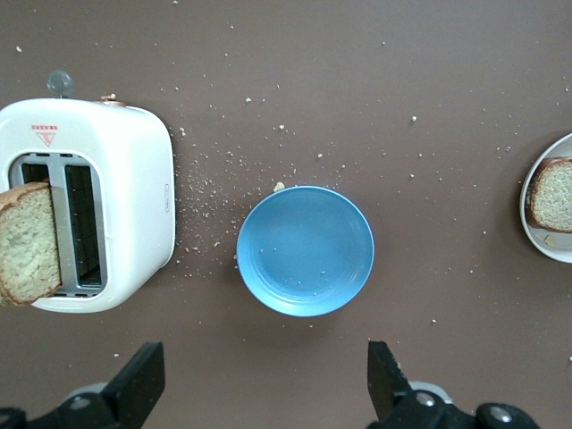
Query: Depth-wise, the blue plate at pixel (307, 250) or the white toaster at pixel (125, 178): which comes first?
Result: the white toaster
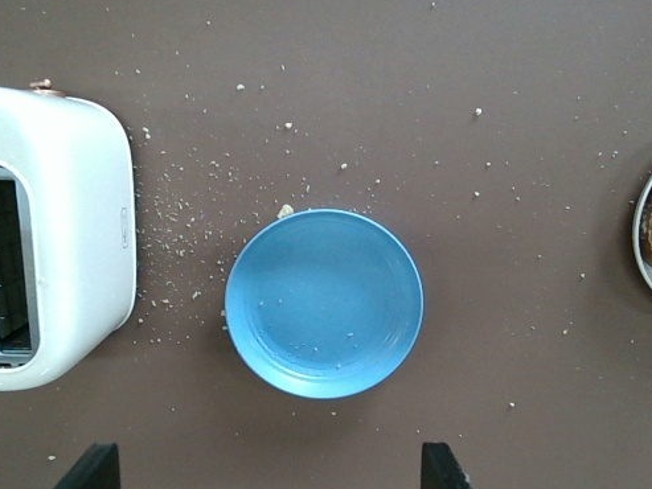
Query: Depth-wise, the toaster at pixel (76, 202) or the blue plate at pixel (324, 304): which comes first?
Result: the toaster
